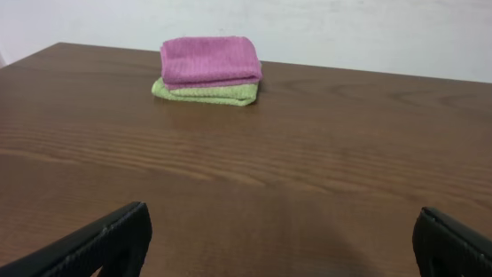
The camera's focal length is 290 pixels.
The off-center distance of the cloth at pixel (206,62) from the gripper centerline is twelve centimetres to the left.
The gripper's remaining advance to be level with the cloth at pixel (206,62) is thirty-nine centimetres.
